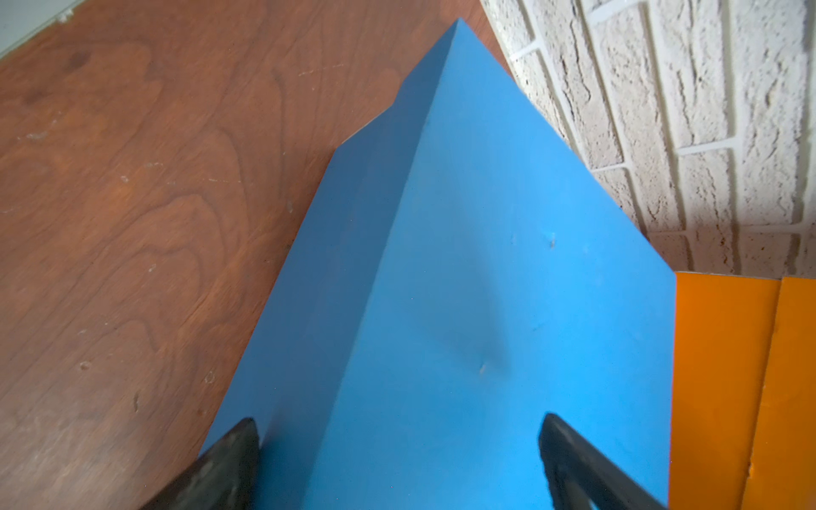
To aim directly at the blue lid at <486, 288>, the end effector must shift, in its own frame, up.
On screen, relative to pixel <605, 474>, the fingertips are higher.
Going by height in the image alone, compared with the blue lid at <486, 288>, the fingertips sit lower.
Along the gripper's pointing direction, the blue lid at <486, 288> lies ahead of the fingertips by 3.4cm.
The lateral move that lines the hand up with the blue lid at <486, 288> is 3.3cm to the right.
